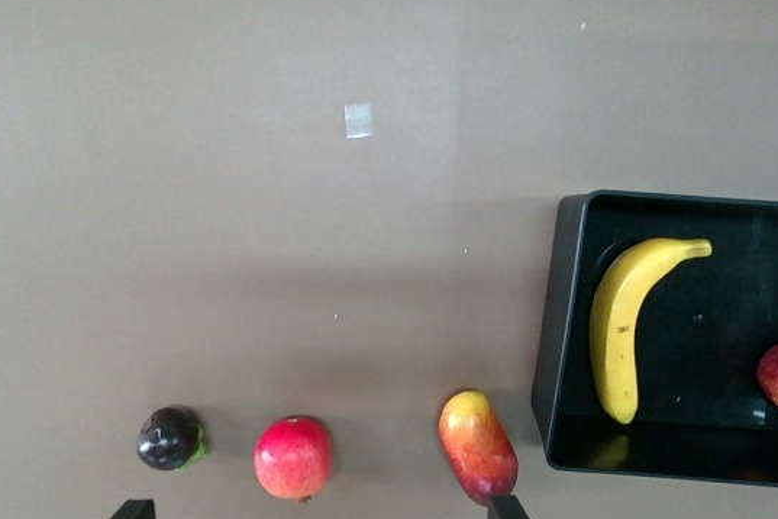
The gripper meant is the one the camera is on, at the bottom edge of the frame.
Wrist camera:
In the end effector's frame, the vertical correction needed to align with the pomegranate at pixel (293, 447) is 11.4 centimetres down.
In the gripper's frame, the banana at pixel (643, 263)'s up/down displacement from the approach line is 6.3 centimetres up.
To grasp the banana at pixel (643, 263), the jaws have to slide right.
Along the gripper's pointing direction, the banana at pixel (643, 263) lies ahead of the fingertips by 34.8 centimetres.
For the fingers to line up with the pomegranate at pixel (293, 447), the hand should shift 5.5 centimetres left.
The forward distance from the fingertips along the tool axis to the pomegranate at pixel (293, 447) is 36.8 centimetres.
